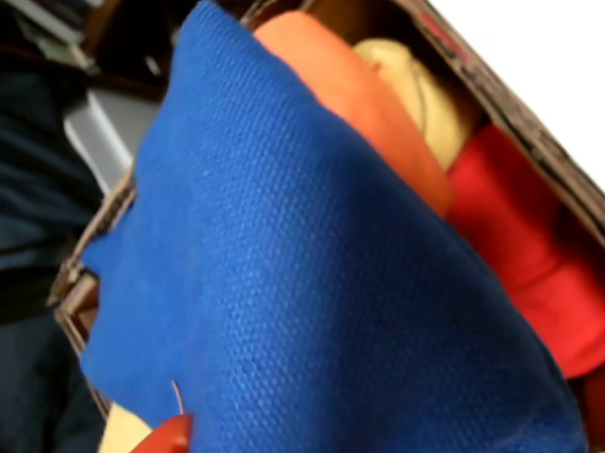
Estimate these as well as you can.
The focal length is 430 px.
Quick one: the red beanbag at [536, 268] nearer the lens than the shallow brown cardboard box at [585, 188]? no
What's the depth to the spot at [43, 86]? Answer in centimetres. 71.6 cm
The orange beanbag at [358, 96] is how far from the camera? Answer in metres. 0.102 m
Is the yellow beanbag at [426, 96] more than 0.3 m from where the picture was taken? no
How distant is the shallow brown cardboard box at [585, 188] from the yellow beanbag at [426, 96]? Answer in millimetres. 56 mm
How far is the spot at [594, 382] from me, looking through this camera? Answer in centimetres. 11.8 cm
